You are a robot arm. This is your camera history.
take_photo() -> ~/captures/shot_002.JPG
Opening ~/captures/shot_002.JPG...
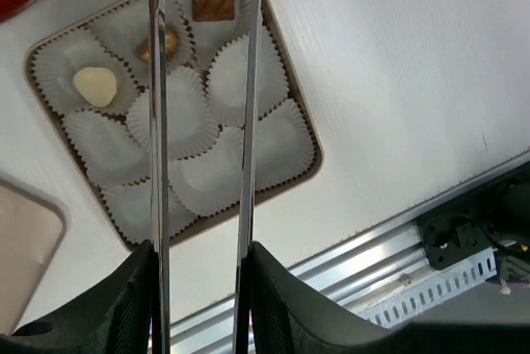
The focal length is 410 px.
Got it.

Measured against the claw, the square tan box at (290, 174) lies right.
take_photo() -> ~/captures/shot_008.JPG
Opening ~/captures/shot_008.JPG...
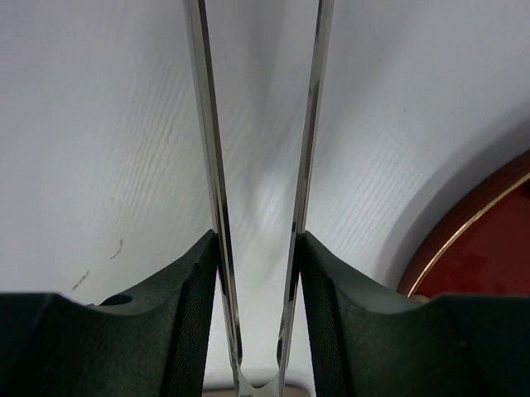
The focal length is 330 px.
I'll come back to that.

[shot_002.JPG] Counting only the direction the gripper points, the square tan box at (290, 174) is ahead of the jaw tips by 17 cm.
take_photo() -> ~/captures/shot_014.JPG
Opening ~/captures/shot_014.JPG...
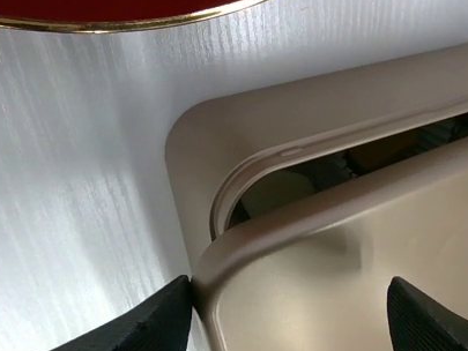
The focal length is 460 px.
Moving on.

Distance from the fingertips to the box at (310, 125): 5 cm.
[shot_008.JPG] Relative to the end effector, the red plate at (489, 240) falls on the right.
